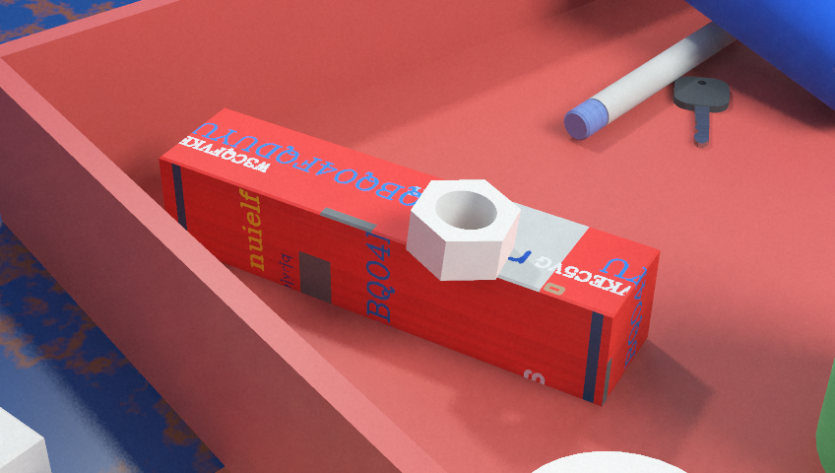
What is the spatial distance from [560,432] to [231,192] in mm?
147

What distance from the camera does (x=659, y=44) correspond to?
665mm

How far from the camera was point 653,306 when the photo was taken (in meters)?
0.506

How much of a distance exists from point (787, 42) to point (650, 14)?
0.371ft

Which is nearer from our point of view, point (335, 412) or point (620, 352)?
point (335, 412)

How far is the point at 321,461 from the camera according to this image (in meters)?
0.379

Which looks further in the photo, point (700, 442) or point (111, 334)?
point (111, 334)

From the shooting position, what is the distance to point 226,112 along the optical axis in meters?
0.535

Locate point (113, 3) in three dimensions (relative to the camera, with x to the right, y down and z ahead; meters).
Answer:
(-0.155, -0.119, 0.702)

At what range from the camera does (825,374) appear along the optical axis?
478mm

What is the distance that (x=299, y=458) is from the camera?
391 millimetres

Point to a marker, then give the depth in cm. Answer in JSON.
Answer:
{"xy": [645, 81], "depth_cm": 61.1}

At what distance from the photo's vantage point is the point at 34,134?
47.5cm

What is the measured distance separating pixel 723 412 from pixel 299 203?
6.39 inches

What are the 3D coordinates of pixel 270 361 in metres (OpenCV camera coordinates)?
(-0.041, 0.035, 0.382)

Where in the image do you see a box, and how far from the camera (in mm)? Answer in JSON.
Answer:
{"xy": [362, 264], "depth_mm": 485}

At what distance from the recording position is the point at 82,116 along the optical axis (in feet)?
1.769

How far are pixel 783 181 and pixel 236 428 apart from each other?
269mm

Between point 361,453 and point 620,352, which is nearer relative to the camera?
point 361,453
